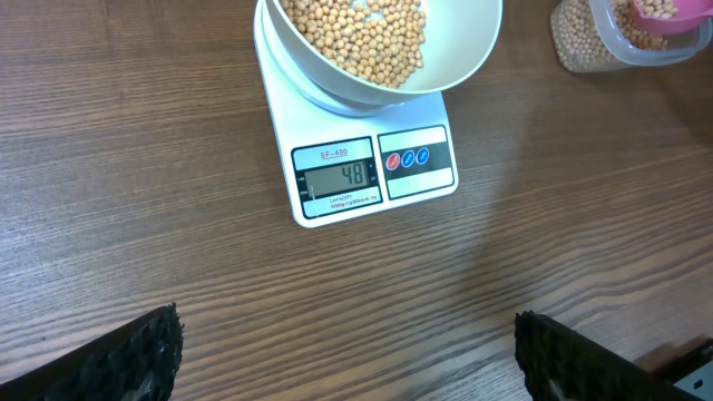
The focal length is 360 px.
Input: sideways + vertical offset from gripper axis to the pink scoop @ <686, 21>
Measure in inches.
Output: The alignment correction needed for the pink scoop @ <686, 21> in the gripper's own frame is 11.9 in right and 3.0 in up.
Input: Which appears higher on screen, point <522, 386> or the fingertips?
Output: The fingertips are higher in the photo.
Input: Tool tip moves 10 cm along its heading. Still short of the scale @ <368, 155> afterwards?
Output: Yes.
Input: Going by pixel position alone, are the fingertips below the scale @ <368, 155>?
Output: Yes.
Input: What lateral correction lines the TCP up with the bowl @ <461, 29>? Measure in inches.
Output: In the left-right direction, the bowl @ <461, 29> is displaced from the claw by 3.1 in right.
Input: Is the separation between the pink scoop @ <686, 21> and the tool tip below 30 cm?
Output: No.
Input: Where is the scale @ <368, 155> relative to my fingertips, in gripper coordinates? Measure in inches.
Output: The TCP reaches the scale @ <368, 155> after a tool-frame translation of 0.3 in right, 0.9 in down and 8.3 in forward.
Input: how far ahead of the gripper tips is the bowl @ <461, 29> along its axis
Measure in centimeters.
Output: In the gripper's forward direction, the gap from the tips to the bowl @ <461, 29> measures 23.6 cm.
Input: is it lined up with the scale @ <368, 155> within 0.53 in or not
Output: No.
